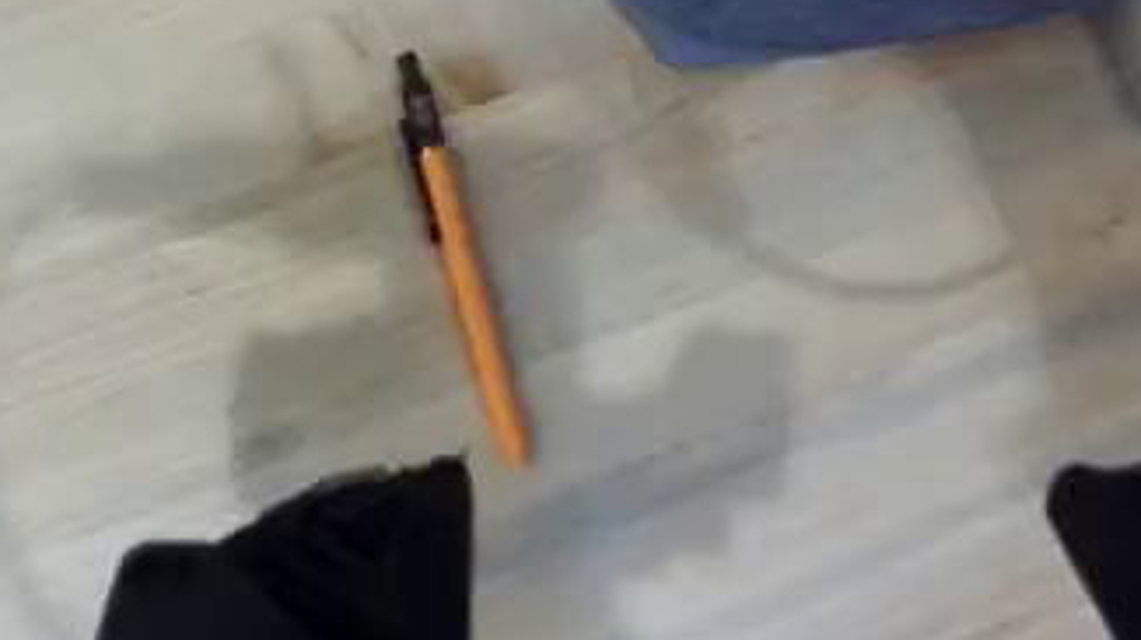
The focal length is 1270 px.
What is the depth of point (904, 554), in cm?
47.5
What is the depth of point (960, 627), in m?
0.481
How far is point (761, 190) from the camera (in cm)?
45.5
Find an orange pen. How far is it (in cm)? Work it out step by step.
Pixel: (460, 299)
Endpoints: (401, 58), (516, 462)
Apparent span = sqrt((516 - 401)^2 + (462 - 58)^2) = 420 px
Real span: about 14.3 cm
Distance from the camera = focal length * real span / apparent span = 1270 * 14.3 / 420 = 43.2 cm
